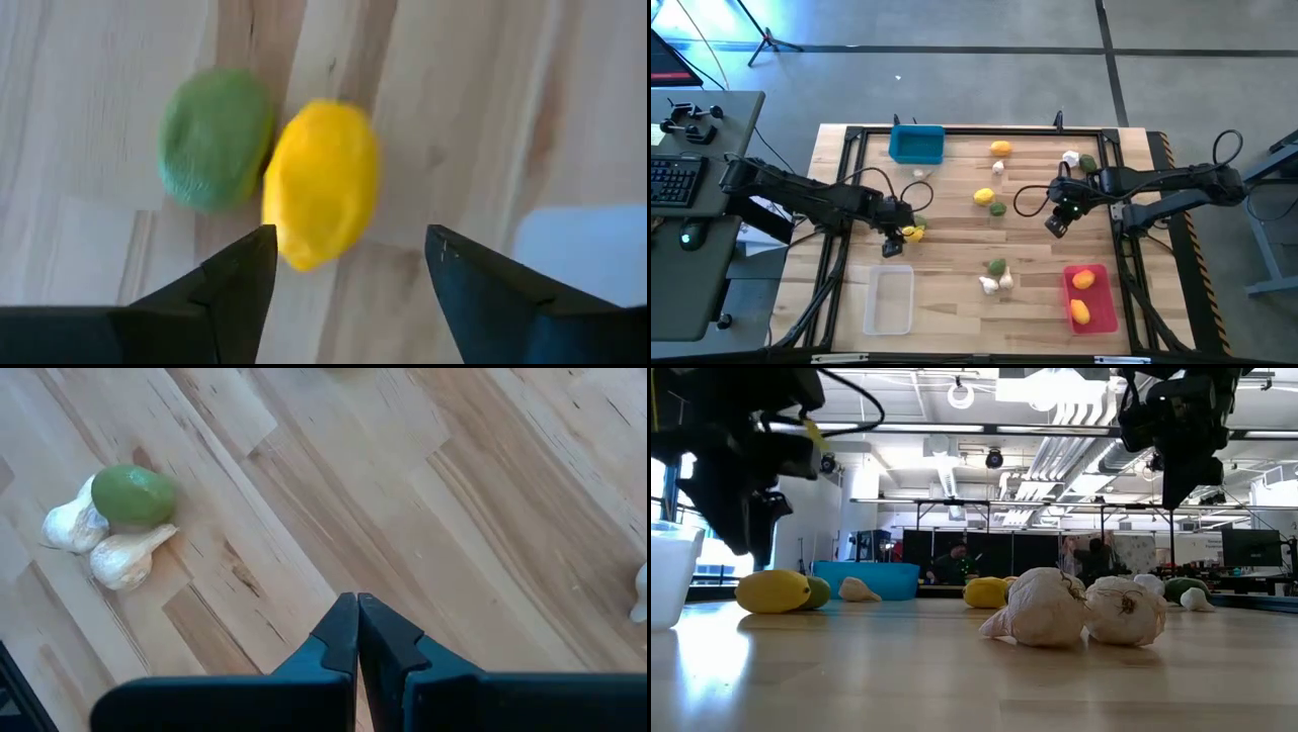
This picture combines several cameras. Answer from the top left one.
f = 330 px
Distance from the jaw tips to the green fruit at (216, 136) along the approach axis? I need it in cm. Approx. 2.2 cm.
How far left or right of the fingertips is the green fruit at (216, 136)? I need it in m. Around 0.050 m left.
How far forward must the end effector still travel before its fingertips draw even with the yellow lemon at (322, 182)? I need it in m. 0.020 m from the fingertips.
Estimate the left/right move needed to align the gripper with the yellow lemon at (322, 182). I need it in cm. 1.1 cm left, roughly.
